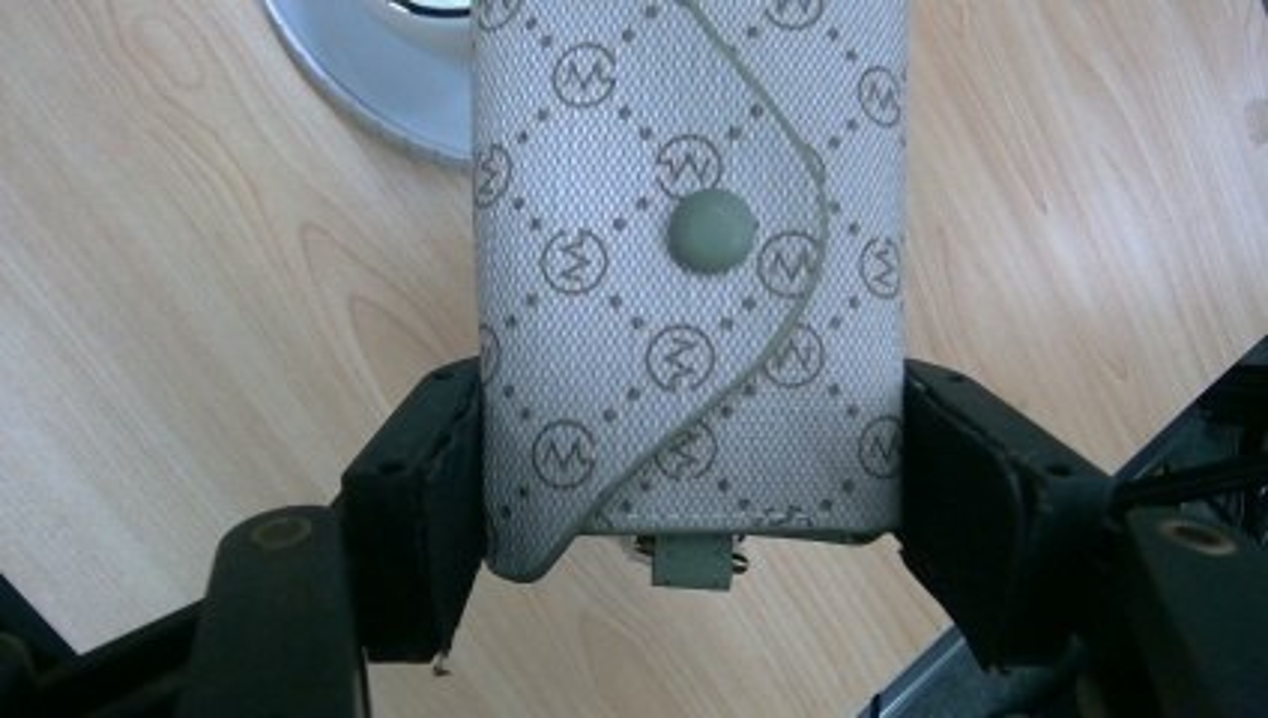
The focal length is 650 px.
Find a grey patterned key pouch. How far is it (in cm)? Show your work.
Position in the image: (689, 183)
Edge pixels: (482, 294), (898, 294)
Size in the image = 898 - 482 = 416 px
Physical size ≈ 5.3 cm
Depth = focal length · physical size / size in the image = 650 · 5.3 / 416 = 8.3 cm
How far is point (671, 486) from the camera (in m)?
0.083
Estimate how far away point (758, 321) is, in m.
0.082
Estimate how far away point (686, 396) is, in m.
0.082
